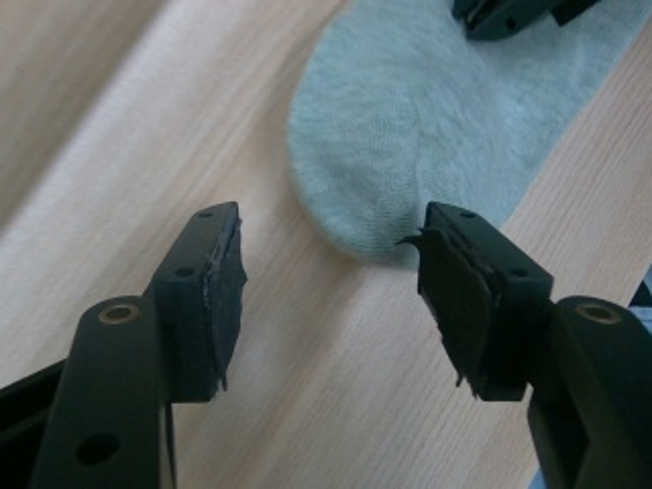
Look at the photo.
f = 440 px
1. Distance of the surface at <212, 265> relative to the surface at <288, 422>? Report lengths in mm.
Approximately 67 millimeters.
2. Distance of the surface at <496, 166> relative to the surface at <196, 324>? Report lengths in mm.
Approximately 85 millimeters.
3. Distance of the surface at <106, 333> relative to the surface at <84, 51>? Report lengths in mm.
Approximately 85 millimeters.
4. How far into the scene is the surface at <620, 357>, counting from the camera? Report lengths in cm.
6.3 centimeters.
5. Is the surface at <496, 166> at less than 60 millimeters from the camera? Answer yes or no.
No.
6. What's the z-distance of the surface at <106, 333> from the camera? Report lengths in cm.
Maybe 6.6 centimeters.
